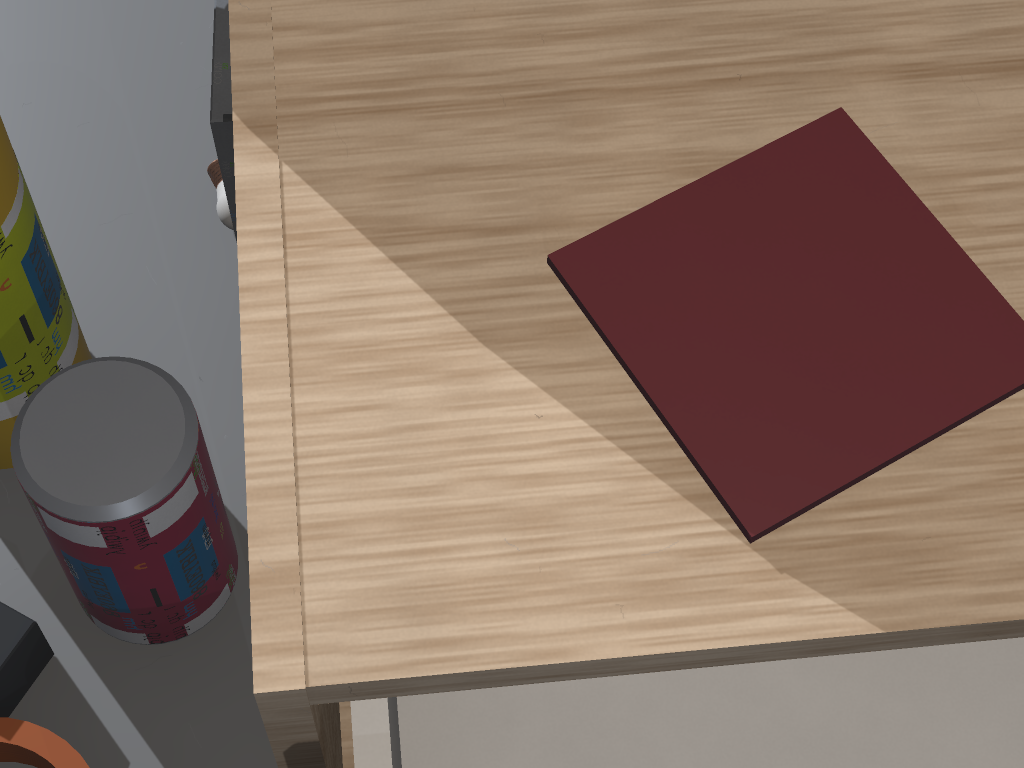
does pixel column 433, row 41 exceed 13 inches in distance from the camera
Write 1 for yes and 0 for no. 1
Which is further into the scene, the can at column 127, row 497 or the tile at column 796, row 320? can
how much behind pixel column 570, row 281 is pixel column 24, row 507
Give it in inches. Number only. 14.5
